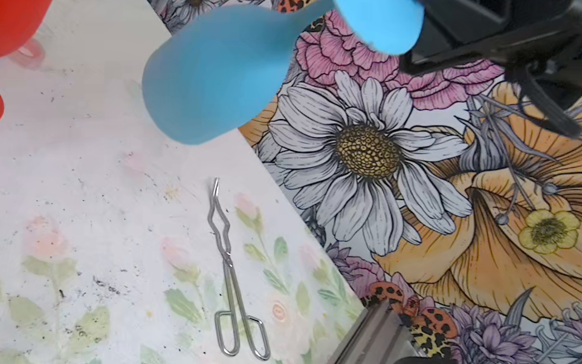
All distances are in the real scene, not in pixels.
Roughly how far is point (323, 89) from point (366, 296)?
1.168 feet

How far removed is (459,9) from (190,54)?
0.14 m

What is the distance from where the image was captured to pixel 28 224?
0.34 metres

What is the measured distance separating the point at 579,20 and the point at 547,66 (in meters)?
0.06

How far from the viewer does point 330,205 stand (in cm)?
80.2

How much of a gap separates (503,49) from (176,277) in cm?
34.4

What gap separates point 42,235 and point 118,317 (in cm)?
10.6

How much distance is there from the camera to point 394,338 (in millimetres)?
728

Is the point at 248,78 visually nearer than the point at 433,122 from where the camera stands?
Yes

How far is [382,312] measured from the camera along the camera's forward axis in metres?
0.76

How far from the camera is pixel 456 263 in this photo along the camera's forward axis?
739 mm

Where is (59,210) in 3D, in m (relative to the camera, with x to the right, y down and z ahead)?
(-0.237, 0.027, 0.376)

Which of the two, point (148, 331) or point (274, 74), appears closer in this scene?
point (274, 74)

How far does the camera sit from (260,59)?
0.26 metres

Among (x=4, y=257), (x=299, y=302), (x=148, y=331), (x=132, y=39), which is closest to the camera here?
(x=4, y=257)

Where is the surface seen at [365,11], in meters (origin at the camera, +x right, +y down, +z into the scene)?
(0.030, -0.071, 0.205)

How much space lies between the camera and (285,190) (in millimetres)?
831

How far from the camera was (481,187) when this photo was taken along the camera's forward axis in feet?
2.33

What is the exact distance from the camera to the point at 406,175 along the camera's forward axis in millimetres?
744

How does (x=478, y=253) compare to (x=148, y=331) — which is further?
(x=478, y=253)

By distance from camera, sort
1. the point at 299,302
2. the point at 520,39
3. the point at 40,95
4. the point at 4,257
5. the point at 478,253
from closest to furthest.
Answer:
the point at 520,39 < the point at 4,257 < the point at 40,95 < the point at 299,302 < the point at 478,253

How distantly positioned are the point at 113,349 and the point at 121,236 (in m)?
0.12

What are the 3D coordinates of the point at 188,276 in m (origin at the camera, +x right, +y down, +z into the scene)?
(-0.120, 0.104, 0.463)
